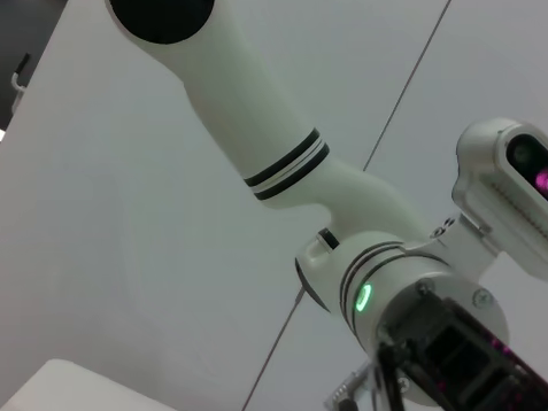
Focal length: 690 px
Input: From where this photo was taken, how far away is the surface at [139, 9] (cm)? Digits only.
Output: 39
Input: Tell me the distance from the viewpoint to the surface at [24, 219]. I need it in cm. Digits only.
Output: 75
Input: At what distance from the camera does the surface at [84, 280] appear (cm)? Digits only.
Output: 75
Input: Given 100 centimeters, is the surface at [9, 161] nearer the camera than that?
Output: yes
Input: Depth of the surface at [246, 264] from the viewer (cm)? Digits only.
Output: 76
